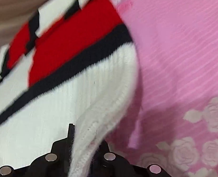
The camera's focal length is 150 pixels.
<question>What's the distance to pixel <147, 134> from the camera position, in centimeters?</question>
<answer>Approx. 11.6 centimeters.</answer>
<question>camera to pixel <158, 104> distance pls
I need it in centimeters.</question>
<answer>Approx. 12.2 centimeters.</answer>
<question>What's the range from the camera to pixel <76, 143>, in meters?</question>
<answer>Approx. 0.092 meters.</answer>
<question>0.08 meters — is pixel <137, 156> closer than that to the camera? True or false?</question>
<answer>False.</answer>
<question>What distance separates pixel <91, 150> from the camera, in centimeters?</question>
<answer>Approx. 8.6 centimeters.</answer>
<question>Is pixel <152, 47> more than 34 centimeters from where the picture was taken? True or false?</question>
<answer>False.</answer>
